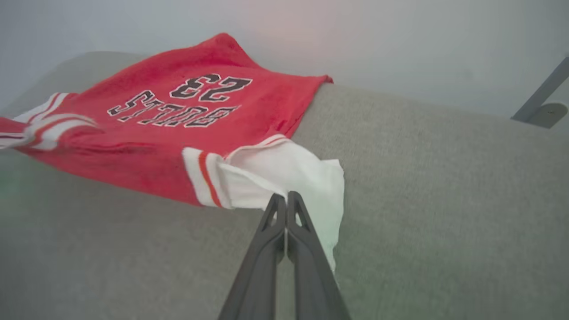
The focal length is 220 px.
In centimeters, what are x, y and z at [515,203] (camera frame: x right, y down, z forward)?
(21.3, 4.0, 19.6)

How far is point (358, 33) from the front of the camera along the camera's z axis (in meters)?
0.365

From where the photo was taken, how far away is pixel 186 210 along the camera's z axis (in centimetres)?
21.6

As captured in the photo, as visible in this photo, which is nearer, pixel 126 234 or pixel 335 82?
pixel 126 234

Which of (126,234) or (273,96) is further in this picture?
(273,96)

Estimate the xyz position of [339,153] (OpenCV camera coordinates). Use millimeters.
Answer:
(60, -8, 242)

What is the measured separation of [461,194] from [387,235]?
0.086 m

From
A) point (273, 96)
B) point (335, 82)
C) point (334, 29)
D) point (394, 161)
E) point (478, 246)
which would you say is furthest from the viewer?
point (335, 82)

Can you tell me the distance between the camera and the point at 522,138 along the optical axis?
0.796ft

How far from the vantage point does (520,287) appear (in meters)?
0.157

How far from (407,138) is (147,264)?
0.291 m

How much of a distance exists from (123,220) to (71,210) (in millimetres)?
71

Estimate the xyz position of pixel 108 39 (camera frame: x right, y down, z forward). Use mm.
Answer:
(-479, -328, 579)

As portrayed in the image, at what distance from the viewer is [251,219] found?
0.670 ft

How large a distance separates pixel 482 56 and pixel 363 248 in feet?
1.186

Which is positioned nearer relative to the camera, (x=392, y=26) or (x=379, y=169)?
(x=379, y=169)

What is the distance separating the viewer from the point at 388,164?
229mm

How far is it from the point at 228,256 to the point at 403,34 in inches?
15.66

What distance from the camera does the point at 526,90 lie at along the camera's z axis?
1.111 feet

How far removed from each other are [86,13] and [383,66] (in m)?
0.721

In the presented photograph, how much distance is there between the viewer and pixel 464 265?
6.66 inches

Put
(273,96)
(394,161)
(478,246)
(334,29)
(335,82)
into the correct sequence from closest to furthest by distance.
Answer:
(478,246)
(394,161)
(273,96)
(334,29)
(335,82)

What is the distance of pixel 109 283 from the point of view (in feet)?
0.617
